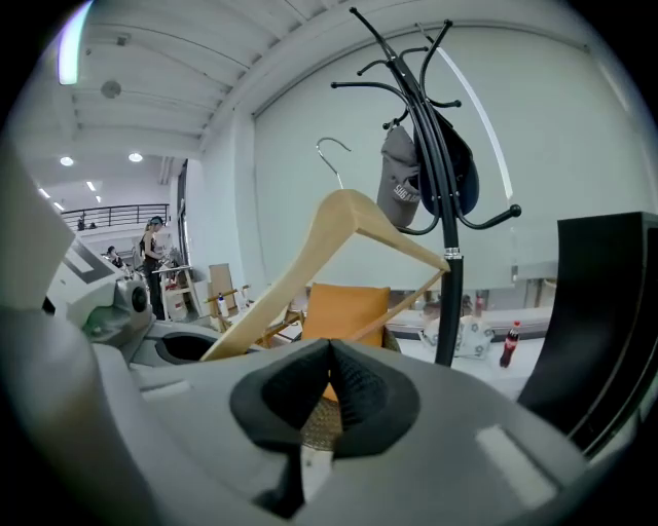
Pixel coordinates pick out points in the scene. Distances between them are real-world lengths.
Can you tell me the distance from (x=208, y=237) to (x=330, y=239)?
2238mm

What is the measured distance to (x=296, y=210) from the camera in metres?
1.107

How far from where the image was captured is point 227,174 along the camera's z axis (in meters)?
1.228

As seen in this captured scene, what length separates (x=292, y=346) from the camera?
9.5 cm

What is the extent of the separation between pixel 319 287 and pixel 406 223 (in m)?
0.530

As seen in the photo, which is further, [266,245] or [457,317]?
[266,245]

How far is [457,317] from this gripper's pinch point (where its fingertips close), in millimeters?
345

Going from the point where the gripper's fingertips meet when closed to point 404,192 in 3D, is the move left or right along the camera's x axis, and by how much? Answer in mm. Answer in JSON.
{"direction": "right", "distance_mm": 186}

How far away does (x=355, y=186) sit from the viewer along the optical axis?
845mm

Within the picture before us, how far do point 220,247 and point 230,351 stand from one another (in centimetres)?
180.1

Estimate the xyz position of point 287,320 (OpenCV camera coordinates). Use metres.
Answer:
(-0.225, 0.301, 0.768)

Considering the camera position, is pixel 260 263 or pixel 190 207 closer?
pixel 260 263

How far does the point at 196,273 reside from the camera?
2.290 metres

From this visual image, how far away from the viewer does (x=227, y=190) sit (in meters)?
1.250

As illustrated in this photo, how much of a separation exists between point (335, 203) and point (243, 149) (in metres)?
1.738

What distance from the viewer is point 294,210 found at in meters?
1.117

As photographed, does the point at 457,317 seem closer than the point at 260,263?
Yes

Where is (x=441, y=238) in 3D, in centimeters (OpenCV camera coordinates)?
(52.8, -11.3, 64.3)

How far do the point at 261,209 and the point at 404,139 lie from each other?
132.1cm

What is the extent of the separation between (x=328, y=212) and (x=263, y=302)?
3.73 inches

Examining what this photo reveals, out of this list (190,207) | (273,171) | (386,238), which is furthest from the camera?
(190,207)

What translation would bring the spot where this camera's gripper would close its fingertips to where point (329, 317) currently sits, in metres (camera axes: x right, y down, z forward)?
(0.003, 0.195, 0.562)

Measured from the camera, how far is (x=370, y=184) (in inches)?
31.36

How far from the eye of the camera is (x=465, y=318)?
62.3 cm

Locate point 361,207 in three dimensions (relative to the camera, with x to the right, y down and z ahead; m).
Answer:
(0.033, -0.059, 0.158)

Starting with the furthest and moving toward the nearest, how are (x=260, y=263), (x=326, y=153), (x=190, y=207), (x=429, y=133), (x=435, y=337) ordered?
(x=190, y=207)
(x=260, y=263)
(x=326, y=153)
(x=435, y=337)
(x=429, y=133)

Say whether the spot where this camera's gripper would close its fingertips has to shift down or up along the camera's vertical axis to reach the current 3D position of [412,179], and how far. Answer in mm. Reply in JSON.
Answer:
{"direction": "up", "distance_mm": 254}
